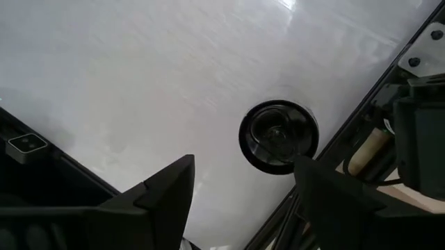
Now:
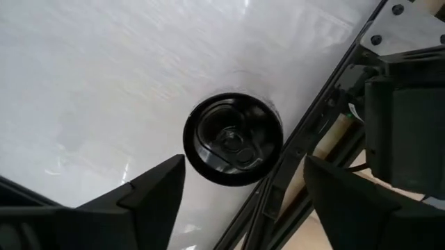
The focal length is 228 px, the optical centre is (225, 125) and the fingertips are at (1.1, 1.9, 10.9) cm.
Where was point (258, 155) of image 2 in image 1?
[297, 150]
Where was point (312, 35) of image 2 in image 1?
[356, 53]
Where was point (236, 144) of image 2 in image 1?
[280, 140]
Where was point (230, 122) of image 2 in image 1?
[277, 122]
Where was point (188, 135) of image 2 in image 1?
[242, 131]
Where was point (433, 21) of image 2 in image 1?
out of view
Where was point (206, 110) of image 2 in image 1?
[259, 112]
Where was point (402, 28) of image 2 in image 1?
[441, 52]
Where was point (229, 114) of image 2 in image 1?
[277, 116]
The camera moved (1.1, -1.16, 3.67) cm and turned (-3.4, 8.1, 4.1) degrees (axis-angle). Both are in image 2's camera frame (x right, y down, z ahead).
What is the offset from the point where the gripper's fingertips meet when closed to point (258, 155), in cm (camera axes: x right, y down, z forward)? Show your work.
In image 1: (297, 150)
Lens distortion: small
With the camera's turn undone = (297, 150) rotated by (3.4, -8.1, -4.1) degrees = (264, 132)
Disparity in y = 132 - 155 = -23 px
Pixels from centre = 132 - 125 = 7 px
Depth = (focal length * move down - pixels from centre * move ahead) / disparity = (228 * (-1.16) - 7 * 3.67) / (-23) = (-264.48 - 25.69) / (-23) = -290.17 / (-23) = 12.6 cm
Right of the camera = (x - centre x) * depth / focal length = (258 - 225) * 12.6 / 228 = 1.8 cm
Down from the camera = (y - centre y) * depth / focal length = (155 - 125) * 12.6 / 228 = 1.7 cm
Offset = (right, down, depth) - fingertips = (1.8, 1.7, 12.6) - (1.1, 1.9, 10.9) = (0.7, -0.2, 1.7) cm
If I closed now, would that point be between the fingertips? no
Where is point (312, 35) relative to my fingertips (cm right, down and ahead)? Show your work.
In image 1: (356, 53)
Lens distortion: small
With the camera's turn undone = (356, 53) rotated by (3.4, -8.1, -4.1) degrees = (313, 35)
Disparity in x = 313 - 312 = 1 px, too small to triangulate
Depth by eye ~ 24.5 cm
Right of the camera = (x - centre x) * depth / focal length = (312 - 225) * 24.5 / 228 = 9.3 cm
Down from the camera = (y - centre y) * depth / focal length = (35 - 125) * 24.5 / 228 = -9.7 cm
Offset = (right, down, depth) - fingertips = (9.3, -9.7, 24.5) - (1.1, 1.9, 10.9) = (8.2, -11.6, 13.6) cm
If I closed now, would that point be between the fingertips? no
